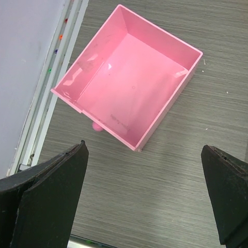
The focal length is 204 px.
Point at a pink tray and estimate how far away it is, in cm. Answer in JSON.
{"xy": [129, 83], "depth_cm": 35.4}
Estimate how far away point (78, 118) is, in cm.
35.4
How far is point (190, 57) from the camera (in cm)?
30.6
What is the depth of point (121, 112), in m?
0.347
